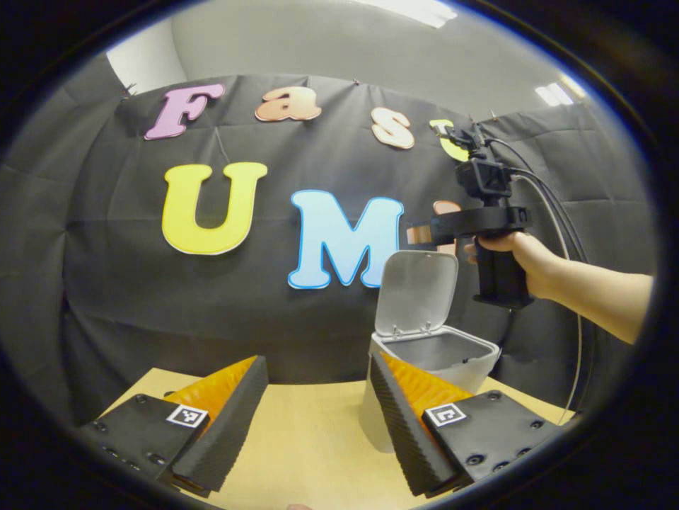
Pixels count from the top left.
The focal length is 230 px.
**How long would a straight line from the spot at (392, 132) to the spot at (193, 370) be?
A. 131 cm B. 195 cm**
A. 131 cm

**which is deeper the spot at (392, 132) or the spot at (151, 222)
A. the spot at (392, 132) B. the spot at (151, 222)**
A. the spot at (392, 132)

**How far from the spot at (285, 415) is the spot at (238, 340)?
A. 46 cm B. 30 cm**
B. 30 cm

